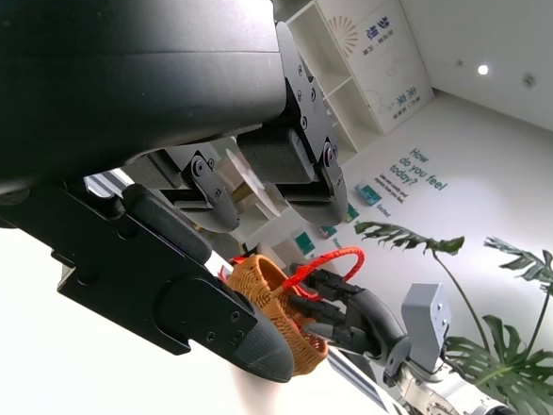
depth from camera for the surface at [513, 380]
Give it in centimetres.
About 143.1 cm
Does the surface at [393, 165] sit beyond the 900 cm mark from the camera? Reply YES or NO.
NO
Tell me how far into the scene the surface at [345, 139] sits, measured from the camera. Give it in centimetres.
About 397.7 cm
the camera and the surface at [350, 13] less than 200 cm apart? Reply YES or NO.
NO
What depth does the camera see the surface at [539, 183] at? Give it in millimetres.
About 2721 mm
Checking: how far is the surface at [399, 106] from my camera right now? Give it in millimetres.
About 3881 mm
